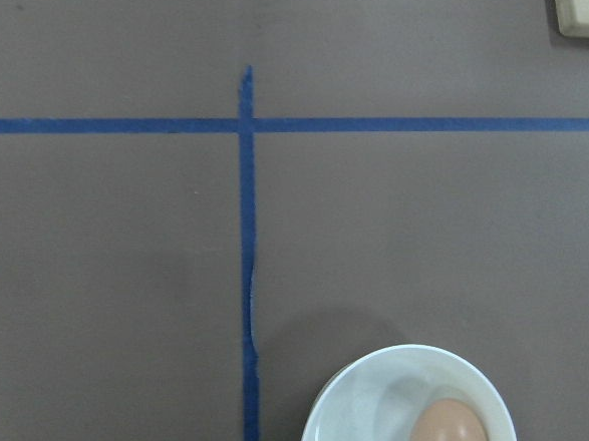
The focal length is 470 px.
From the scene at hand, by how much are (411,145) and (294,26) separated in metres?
0.115

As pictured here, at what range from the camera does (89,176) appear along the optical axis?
0.286 m

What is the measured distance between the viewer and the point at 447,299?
309 mm

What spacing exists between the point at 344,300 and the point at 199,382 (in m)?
0.102

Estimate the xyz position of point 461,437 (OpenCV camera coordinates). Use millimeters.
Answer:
(97, 127, 273)

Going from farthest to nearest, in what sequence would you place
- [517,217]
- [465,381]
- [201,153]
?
1. [517,217]
2. [201,153]
3. [465,381]

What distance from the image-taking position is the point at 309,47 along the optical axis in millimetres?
320

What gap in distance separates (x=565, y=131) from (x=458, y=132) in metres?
0.084

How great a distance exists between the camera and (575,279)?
32.4cm

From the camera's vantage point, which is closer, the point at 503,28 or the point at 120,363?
the point at 120,363

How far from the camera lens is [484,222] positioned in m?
0.321

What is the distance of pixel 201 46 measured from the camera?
309 mm

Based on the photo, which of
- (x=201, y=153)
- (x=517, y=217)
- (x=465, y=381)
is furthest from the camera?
(x=517, y=217)

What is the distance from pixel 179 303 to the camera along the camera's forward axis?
0.930 ft

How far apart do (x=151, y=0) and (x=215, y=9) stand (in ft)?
0.138

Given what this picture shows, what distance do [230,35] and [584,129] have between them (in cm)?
26.4

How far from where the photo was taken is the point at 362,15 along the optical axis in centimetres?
33.0

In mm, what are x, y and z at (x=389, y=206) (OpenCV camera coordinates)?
(64, -9, 312)

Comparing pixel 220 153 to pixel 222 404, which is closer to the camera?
pixel 222 404

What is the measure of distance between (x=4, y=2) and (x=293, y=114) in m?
0.197

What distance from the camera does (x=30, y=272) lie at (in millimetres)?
273

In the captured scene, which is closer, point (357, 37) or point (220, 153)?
point (220, 153)

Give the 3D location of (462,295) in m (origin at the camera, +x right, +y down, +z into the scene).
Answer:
(0.111, 0.050, 0.311)
